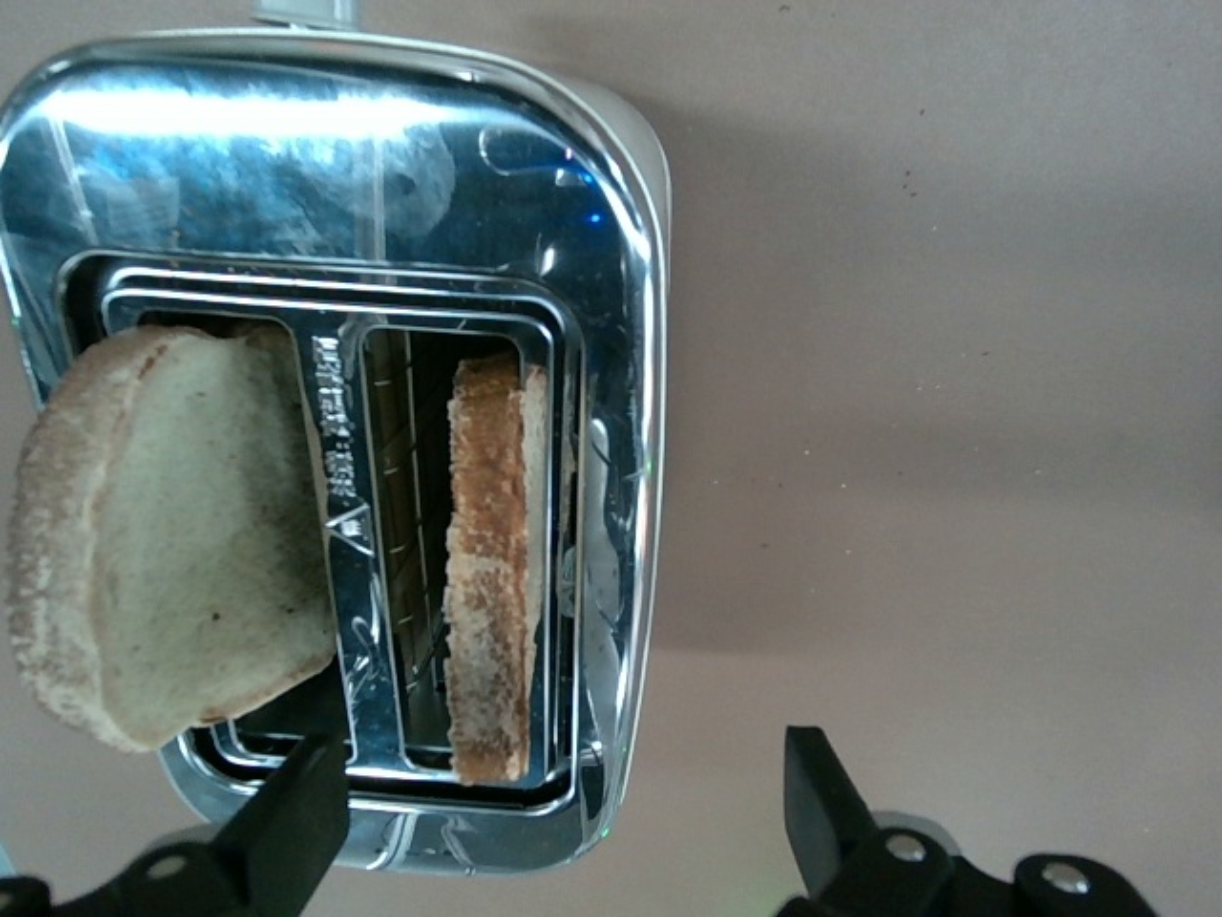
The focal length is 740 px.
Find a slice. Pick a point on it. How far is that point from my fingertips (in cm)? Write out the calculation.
Where the fingertips would meet: at (570, 746), depth ≈ 16.4 cm
Slice: at (172, 606), depth ≈ 16.6 cm
Forward = object depth - fingertip depth = 16.6 - 16.4 = 0.2 cm
Right of the fingertips ≈ -9.0 cm
Down from the fingertips ≈ -3.1 cm
Total distance = √(forward² + right² + down²) = √(0.2² + (-9.0)² + (-3.1)²) = 9.5 cm
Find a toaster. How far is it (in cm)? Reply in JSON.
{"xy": [422, 205], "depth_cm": 14.8}
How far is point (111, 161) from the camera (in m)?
0.150
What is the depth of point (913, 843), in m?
0.104
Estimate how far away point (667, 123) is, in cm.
30.6
